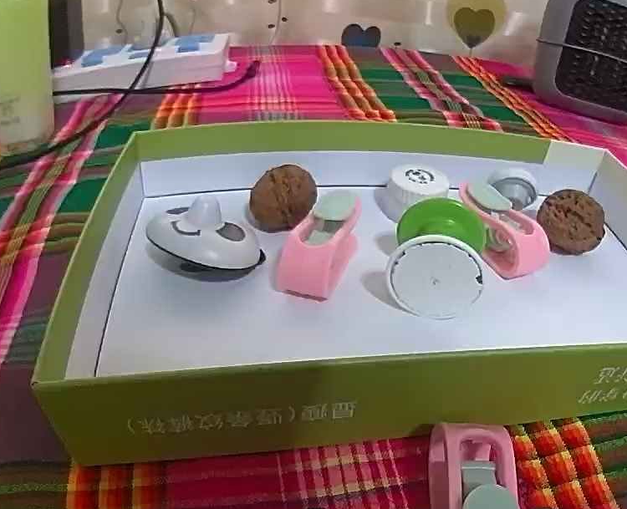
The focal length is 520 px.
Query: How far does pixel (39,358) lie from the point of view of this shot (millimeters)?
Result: I'd estimate 113 millimeters.
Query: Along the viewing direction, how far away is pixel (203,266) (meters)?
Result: 0.179 meters or so.
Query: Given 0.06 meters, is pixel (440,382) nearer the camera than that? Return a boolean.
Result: false
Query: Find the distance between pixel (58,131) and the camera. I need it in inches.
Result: I'd say 13.1 inches.
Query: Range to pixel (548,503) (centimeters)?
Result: I'd estimate 12.0 centimeters.
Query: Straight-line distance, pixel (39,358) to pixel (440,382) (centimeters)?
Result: Looks like 10.1 centimeters.
